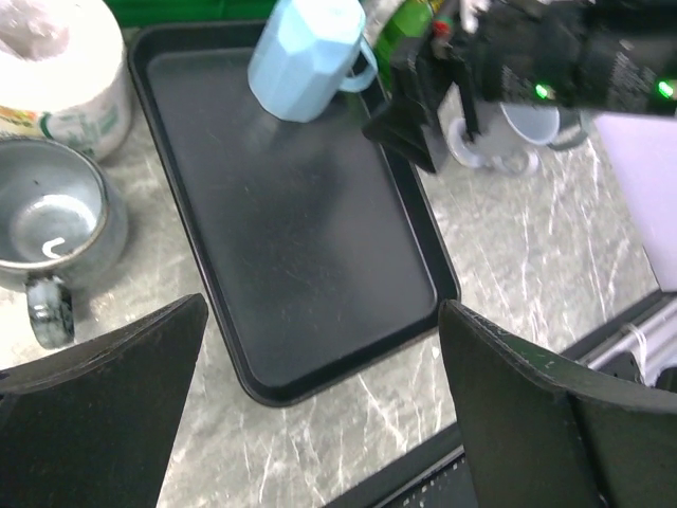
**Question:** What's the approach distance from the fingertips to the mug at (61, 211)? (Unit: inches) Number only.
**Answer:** 5.5

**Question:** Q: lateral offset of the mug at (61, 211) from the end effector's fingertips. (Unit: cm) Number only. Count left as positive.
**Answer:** 20.5

